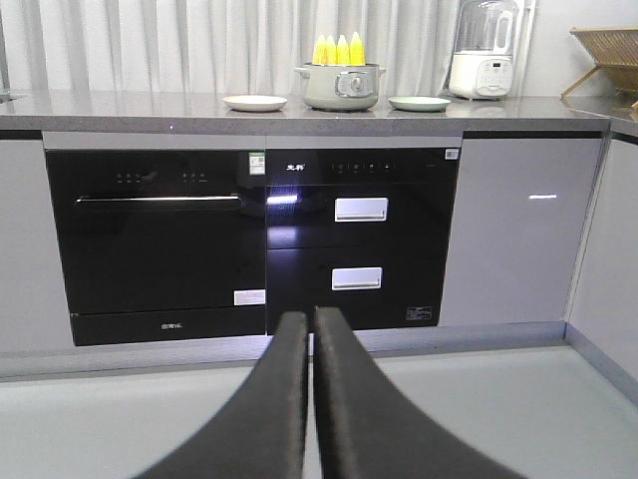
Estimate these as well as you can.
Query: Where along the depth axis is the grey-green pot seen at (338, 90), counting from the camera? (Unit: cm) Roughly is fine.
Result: 146 cm
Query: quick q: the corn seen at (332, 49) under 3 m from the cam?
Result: Yes
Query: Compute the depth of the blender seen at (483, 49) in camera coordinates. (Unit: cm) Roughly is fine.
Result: 190 cm
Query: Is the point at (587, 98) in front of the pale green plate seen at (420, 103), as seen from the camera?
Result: No
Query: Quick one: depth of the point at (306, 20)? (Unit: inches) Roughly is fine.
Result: 75 in
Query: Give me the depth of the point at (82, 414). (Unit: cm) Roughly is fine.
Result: 142 cm
